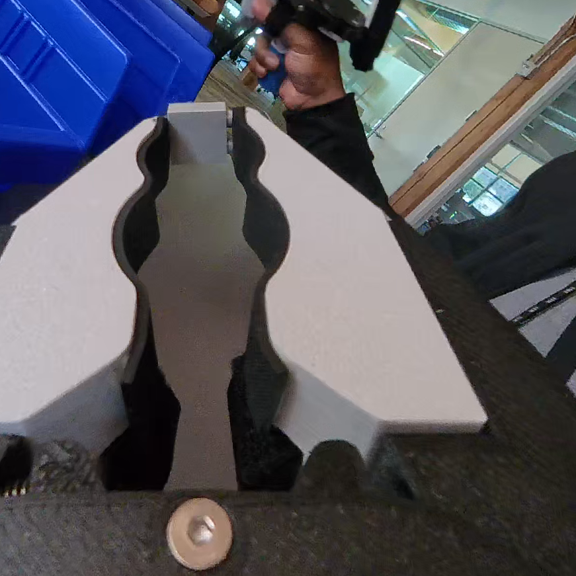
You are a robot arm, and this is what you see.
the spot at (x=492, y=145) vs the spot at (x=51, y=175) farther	the spot at (x=492, y=145)
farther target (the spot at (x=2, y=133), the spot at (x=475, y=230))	the spot at (x=475, y=230)
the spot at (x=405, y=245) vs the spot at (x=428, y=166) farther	the spot at (x=428, y=166)
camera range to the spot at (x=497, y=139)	4.212 meters
